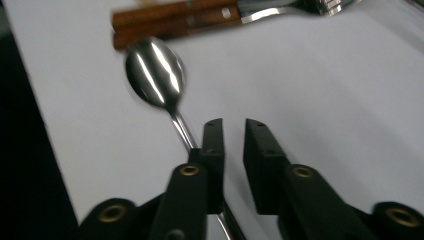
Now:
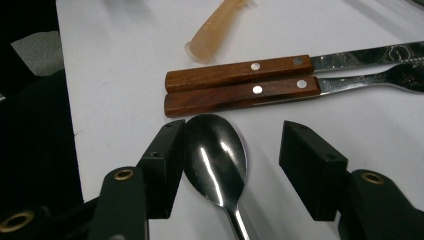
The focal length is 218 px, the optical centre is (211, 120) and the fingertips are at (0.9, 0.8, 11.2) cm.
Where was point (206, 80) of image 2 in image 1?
[148, 17]
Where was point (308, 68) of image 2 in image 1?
[233, 2]
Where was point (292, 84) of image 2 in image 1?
[219, 14]
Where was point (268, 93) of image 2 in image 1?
[200, 23]
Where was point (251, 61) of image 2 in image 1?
[186, 1]
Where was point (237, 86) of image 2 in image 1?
[175, 20]
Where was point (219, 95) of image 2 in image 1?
[160, 29]
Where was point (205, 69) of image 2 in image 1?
[147, 9]
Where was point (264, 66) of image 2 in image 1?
[197, 3]
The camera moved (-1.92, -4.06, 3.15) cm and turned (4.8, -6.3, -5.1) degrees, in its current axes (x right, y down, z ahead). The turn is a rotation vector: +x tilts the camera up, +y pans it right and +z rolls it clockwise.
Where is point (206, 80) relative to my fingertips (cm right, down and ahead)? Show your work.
Match in image 1: (148, 17)
Lens distortion: small
Without the rotation = (148, 17) rotated by (-4.8, 6.3, 5.1) degrees = (183, 37)
Disparity in y = 37 − 80 = -43 px
Pixels from centre = 37 − 120 = -83 px
Depth = (focal length × move down − pixels from centre × move ahead) / disparity = (218 × (-4.06) − (-83) × 3.15) / (-43) = (-885.08 − (-261.45)) / (-43) = -623.63 / (-43) = 14.5 cm
Right of the camera = (x − centre x) × depth / focal length = (206 − 211) × 14.5 / 218 = -0.3 cm
Down from the camera = (y − centre y) × depth / focal length = (80 − 120) × 14.5 / 218 = -2.7 cm
Offset = (right, down, depth) − fingertips = (-0.3, -2.7, 14.5) − (0.9, 0.8, 11.2) = (-1.2, -3.5, 3.3) cm
Between the fingers? no
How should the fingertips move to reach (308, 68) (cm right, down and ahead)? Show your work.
Match in image 1: (233, 2)
Lens distortion: small
Without the rotation = (233, 2) rotated by (-4.8, 6.3, 5.1) degrees = (266, 26)
Disparity in x = 266 − 308 = -42 px
Pixels from centre = 266 − 211 = 55 px
Depth = (focal length × move right − pixels from centre × move ahead) / disparity = (218 × (-1.92) − 55 × 3.15) / (-42) = (-418.56 − 173.25) / (-42) = -591.81 / (-42) = 14.1 cm
Right of the camera = (x − centre x) × depth / focal length = (308 − 211) × 14.1 / 218 = 6.3 cm
Down from the camera = (y − centre y) × depth / focal length = (68 − 120) × 14.1 / 218 = -3.4 cm
Offset = (right, down, depth) − fingertips = (6.3, -3.4, 14.1) − (0.9, 0.8, 11.2) = (5.4, -4.2, 2.9) cm
Between the fingers? no
